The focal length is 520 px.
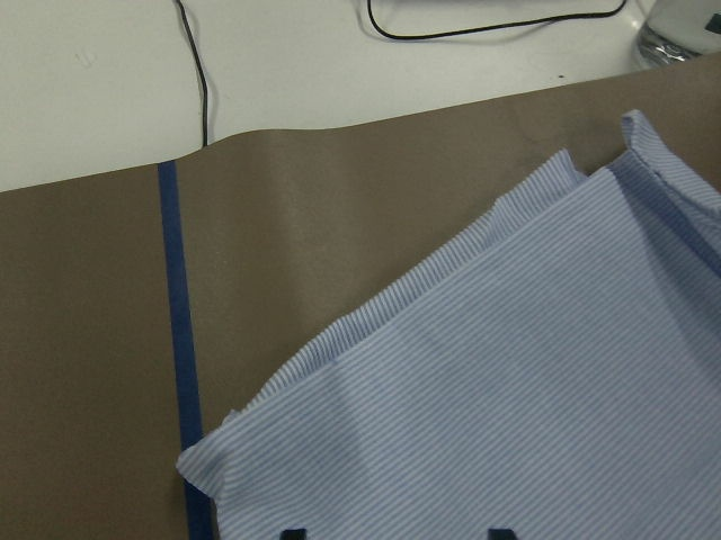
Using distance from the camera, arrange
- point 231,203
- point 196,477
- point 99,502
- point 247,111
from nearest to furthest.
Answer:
point 196,477
point 99,502
point 231,203
point 247,111

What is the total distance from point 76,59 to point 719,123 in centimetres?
48.4

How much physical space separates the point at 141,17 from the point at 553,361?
0.453m

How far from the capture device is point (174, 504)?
225mm

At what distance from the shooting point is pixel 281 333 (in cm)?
25.1

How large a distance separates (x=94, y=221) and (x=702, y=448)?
1.028 ft

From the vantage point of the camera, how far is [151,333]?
25.3 cm

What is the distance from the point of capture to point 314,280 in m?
0.262

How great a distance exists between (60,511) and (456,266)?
0.678 feet

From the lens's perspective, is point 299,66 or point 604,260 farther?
point 299,66

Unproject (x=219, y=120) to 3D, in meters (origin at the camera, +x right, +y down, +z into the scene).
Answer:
(-0.115, -0.123, 0.423)

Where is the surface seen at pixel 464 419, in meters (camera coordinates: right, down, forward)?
(0.044, 0.062, 0.224)

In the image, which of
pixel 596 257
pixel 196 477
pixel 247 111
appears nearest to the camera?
pixel 196 477

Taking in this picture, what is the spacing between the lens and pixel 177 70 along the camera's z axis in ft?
1.455

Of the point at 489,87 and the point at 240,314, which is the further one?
the point at 489,87

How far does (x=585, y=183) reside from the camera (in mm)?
266

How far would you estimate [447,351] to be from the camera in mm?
229

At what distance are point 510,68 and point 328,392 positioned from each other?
348mm

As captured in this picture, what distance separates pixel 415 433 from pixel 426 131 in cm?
16.7

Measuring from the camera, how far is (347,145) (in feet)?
0.960

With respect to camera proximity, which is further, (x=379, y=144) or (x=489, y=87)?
(x=489, y=87)

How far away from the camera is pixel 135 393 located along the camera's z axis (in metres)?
0.242

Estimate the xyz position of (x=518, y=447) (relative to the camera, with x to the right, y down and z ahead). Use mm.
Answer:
(67, 74, 223)
